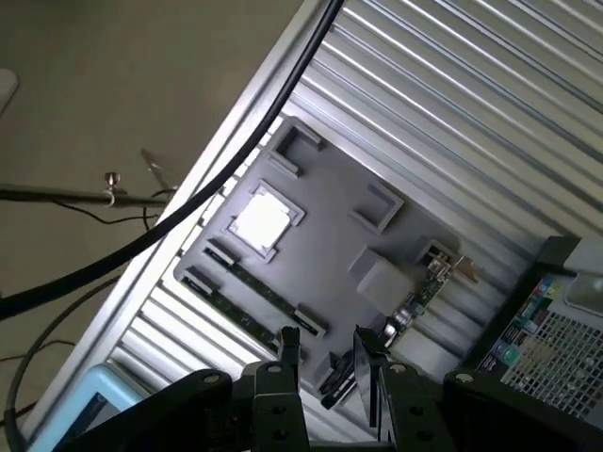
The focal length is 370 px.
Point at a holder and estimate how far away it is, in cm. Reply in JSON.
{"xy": [329, 254], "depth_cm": 37.2}
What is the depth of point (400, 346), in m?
0.38
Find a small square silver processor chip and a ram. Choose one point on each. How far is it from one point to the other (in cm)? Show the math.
Small square silver processor chip: pixel (259, 220), depth ~ 36.2 cm
Ram: pixel (264, 291), depth ~ 36.4 cm
Gap in the image plane ~ 6.9 cm
Depth gap = 36.4 - 36.2 = 0.2 cm
Distance = sqrt(gap in the image plane**2 + depth gap**2) = sqrt(6.9**2 + 0.2**2) = 6.9 cm
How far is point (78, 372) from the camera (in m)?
0.41
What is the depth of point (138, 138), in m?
1.27
